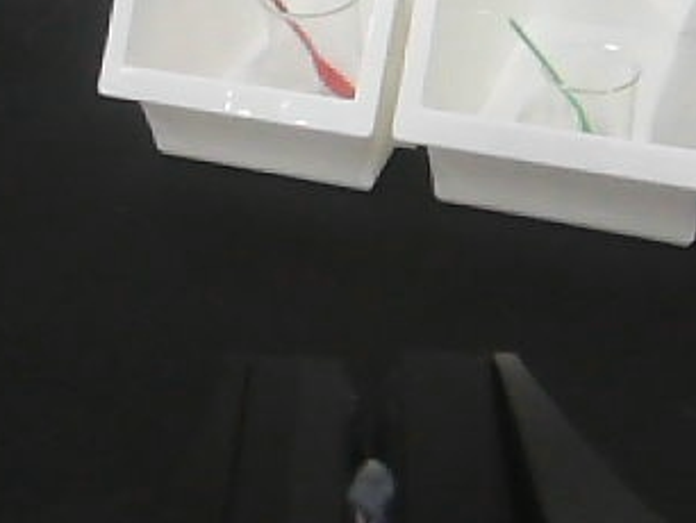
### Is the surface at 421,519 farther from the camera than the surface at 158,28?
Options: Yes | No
No

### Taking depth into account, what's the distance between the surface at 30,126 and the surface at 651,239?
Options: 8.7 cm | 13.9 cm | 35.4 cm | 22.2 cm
35.4 cm

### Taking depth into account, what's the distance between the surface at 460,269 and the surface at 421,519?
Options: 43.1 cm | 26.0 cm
43.1 cm

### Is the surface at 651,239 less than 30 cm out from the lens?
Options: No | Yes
No

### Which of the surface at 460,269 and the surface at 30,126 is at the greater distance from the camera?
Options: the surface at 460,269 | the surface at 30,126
the surface at 30,126

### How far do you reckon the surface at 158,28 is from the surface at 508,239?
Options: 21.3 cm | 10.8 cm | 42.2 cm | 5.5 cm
21.3 cm

